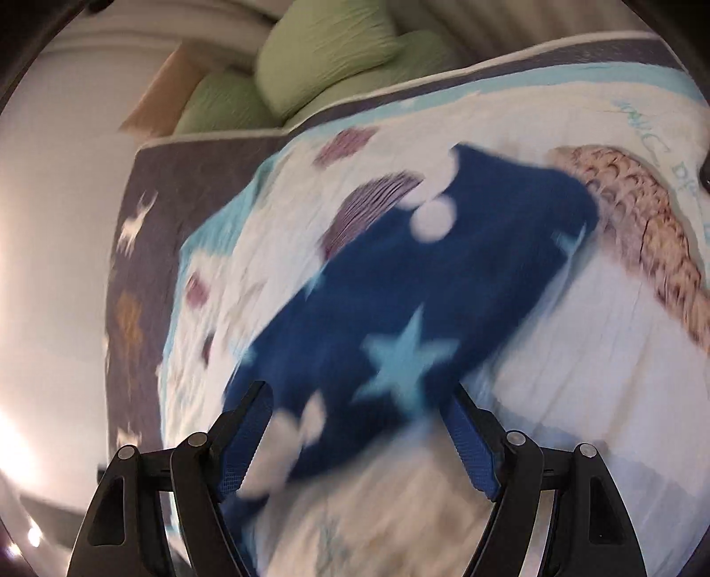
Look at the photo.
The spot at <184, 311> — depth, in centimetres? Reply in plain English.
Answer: The depth of the spot at <184, 311> is 64.5 centimetres.
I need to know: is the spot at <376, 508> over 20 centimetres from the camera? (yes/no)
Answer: No.
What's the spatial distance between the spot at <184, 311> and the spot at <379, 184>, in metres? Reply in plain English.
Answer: The direct distance between the spot at <184, 311> and the spot at <379, 184> works out to 0.661 metres.
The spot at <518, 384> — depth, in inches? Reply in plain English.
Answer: The spot at <518, 384> appears at a camera distance of 3.6 inches.
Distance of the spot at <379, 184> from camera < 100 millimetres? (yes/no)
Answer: No.
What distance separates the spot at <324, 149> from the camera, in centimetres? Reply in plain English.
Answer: The depth of the spot at <324, 149> is 33.5 centimetres.
